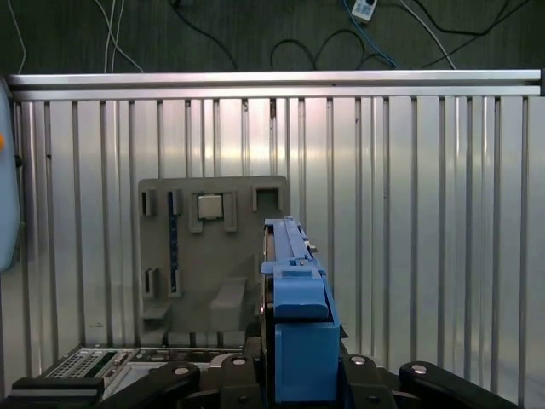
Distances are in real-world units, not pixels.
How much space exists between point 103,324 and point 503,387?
59.0 cm

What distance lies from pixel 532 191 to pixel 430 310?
0.226 metres

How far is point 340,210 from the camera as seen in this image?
1.577 ft

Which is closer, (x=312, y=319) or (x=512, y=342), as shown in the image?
(x=312, y=319)

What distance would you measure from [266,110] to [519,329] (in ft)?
1.592

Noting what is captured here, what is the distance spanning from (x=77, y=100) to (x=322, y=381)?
512mm

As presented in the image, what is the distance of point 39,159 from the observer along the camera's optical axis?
1.559 feet

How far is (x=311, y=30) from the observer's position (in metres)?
1.288

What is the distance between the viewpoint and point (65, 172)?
476mm

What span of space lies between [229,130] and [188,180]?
90 mm

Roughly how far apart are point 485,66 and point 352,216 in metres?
1.269

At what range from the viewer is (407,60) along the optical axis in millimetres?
1312

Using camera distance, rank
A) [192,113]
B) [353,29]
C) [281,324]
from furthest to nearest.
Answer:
[353,29] > [192,113] > [281,324]

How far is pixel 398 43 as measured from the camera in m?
1.307

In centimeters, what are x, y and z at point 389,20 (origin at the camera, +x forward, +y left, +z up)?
(129.9, -46.2, 72.8)

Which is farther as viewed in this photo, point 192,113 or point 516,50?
point 516,50

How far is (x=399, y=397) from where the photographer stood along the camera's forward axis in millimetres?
105

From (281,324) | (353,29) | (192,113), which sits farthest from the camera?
(353,29)

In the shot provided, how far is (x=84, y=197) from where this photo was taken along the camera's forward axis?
18.77 inches

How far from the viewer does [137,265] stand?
48.0 centimetres

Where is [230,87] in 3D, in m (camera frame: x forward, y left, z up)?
(0.481, 0.057, 0.172)

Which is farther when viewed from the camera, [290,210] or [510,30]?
[510,30]

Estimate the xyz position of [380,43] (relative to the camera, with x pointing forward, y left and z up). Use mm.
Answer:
(1302, -426, 642)
